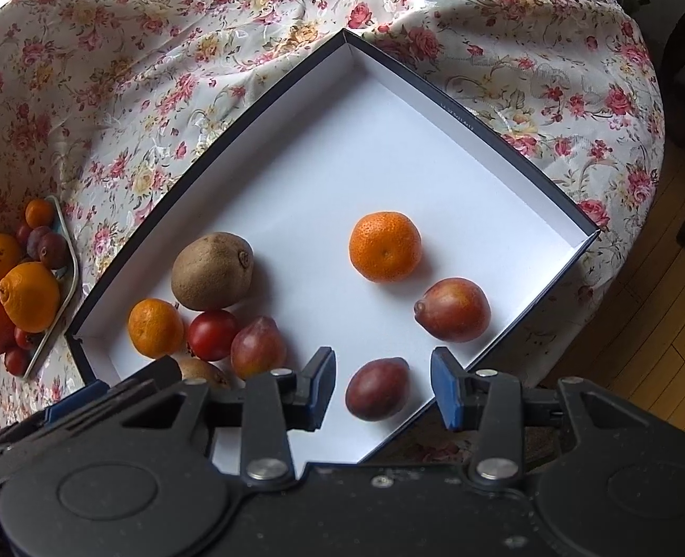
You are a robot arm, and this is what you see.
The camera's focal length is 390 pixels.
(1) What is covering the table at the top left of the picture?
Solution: A floral tablecloth.
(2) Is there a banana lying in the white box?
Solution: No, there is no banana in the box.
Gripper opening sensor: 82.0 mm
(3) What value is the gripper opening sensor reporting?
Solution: 82.0 mm
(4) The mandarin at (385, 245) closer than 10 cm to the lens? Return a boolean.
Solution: False
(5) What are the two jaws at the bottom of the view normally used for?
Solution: Gripping and picking up objects.
